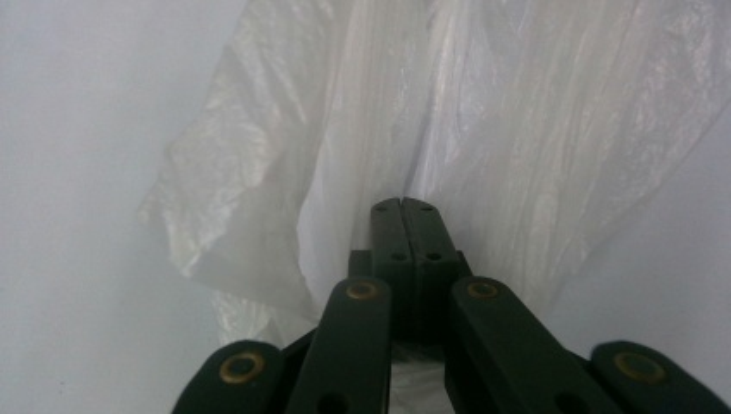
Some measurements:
Question: How far into the scene is pixel <88, 295>, counting from the camera? Tell me briefly.
Answer: Approximately 127 millimeters.

Question: What is the distance between the camera and pixel <164, 154>? Tell me briefly.
Answer: 125 millimeters, roughly.

Question: dist pixel <164, 154> to pixel <230, 71>? Tell me briefly.
Answer: About 36 millimeters.

Question: Length of the straight line joining pixel <88, 295> and pixel <59, 185>? Answer in a sentence.
Answer: That's roughly 40 millimeters.

Question: Give an estimate of the distance between pixel <109, 352> and pixel <557, 137>. Tell me briefly.
Answer: Straight line: 172 millimeters.

Question: distance from camera to pixel <202, 342>? Answer in a sentence.
Answer: The depth is 126 millimeters.

Question: Camera-to-pixel <557, 137> range? Answer in a sentence.
Answer: I'd say 132 millimeters.

Question: Say the depth of pixel <109, 352>. Tell me briefly.
Answer: 126 millimeters, roughly.

